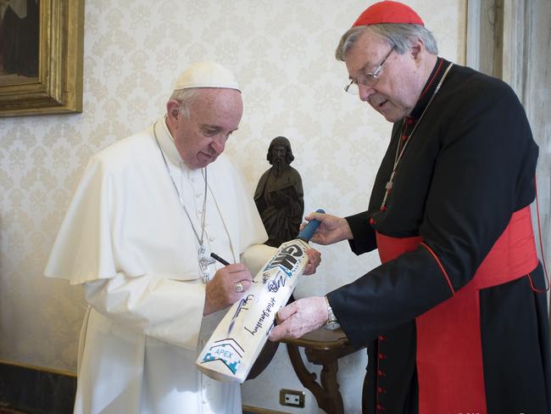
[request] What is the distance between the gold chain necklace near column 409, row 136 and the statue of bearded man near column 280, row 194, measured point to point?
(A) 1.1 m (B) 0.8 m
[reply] (B) 0.8 m
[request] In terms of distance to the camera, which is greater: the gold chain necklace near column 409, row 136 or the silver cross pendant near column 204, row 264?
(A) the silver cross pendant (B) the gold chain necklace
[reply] (A) the silver cross pendant
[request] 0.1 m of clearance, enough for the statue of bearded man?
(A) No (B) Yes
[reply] (A) No
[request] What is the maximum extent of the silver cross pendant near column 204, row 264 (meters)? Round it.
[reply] 0.1 m.
